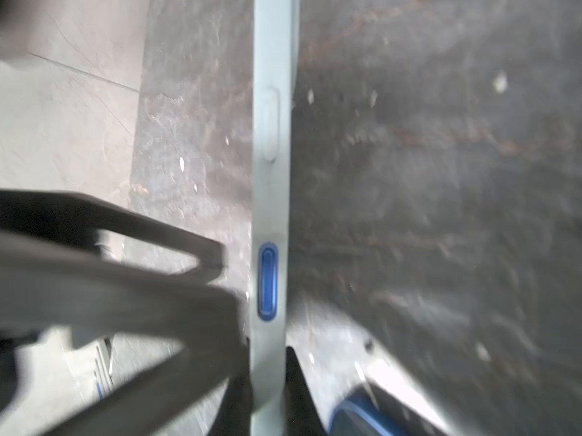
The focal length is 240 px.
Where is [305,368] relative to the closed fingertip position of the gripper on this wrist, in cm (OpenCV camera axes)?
(1.8, 2.2, 3.4)

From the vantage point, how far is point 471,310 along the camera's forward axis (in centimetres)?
8.6

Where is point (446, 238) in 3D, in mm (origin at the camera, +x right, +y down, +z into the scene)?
(53, 7, 91)

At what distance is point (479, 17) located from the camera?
85 mm

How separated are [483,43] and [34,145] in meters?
0.46

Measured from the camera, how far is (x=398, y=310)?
0.328ft

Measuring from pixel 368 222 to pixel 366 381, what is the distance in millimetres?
64

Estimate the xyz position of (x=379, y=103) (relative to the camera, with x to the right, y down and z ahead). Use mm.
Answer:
(36, -44, 105)

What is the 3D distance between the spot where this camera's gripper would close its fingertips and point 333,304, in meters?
0.04

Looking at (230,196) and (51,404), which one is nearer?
(230,196)

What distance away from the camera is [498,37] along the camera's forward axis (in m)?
0.08

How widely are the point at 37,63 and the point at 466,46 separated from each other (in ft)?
1.43

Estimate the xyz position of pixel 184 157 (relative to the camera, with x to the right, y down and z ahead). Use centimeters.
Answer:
(-9.7, -5.1, 21.1)

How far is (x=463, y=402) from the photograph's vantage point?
8.7 cm

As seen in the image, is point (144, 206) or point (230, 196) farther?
point (144, 206)

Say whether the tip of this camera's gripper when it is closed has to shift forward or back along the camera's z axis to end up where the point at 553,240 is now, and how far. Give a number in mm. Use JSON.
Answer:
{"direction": "back", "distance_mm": 18}

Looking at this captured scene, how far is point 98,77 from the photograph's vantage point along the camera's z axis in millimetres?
322

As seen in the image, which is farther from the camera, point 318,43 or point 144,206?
point 144,206

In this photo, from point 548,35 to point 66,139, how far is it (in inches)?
18.15

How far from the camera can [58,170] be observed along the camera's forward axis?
32.0cm

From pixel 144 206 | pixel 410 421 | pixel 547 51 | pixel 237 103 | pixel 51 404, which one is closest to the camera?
pixel 547 51

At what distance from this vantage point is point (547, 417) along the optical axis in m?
0.08

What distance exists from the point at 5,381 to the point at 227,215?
0.12 metres

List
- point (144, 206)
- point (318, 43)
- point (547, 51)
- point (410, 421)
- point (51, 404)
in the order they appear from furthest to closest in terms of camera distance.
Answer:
point (51, 404)
point (144, 206)
point (318, 43)
point (410, 421)
point (547, 51)

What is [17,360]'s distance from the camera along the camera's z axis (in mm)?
77

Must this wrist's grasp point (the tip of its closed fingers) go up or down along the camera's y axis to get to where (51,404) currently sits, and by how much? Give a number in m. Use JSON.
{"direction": "down", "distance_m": 0.283}

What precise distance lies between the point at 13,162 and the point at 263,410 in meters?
0.43
